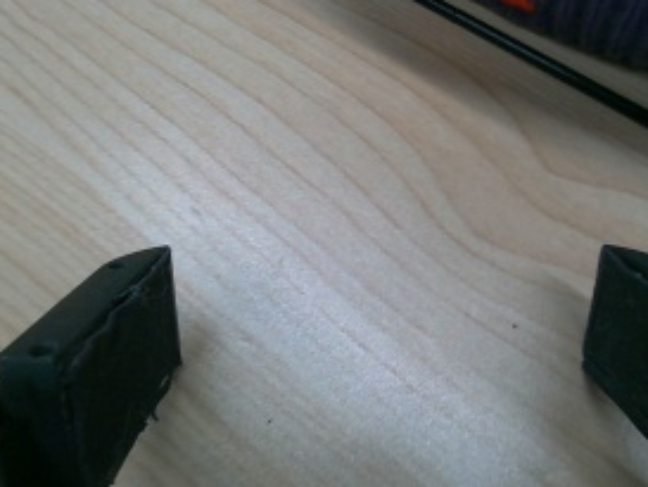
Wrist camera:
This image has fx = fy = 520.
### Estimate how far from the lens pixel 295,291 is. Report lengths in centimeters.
10.9 cm.

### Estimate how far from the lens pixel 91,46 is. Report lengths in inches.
Close to 5.6 in.

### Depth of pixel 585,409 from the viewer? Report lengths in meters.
Its depth is about 0.095 m.

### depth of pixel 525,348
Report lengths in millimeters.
Pixel 525,348 sits about 101 mm away.

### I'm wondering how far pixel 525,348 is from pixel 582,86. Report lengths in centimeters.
Looks like 6.9 cm.

